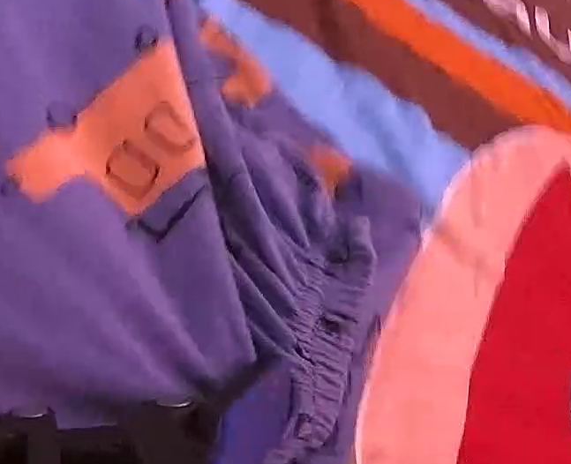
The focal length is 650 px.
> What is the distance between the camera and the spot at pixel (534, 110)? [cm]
37.8
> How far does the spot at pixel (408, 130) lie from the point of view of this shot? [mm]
310
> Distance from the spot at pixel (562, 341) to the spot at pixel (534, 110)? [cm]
17.9
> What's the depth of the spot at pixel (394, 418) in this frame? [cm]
19.6
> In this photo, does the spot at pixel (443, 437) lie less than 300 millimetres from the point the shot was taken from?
Yes.
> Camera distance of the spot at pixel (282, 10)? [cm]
34.2
